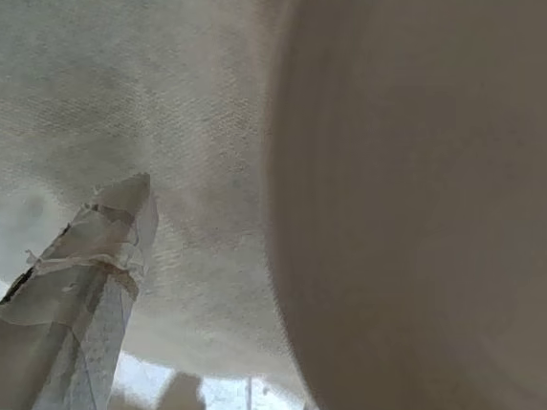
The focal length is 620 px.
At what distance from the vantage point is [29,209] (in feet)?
0.495

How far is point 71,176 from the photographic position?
149 mm

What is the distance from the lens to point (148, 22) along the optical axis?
14.6 centimetres

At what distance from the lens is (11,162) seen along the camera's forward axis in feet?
0.492

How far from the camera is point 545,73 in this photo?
5.89 inches

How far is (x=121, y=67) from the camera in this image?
0.491 feet

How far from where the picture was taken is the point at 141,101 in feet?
0.489
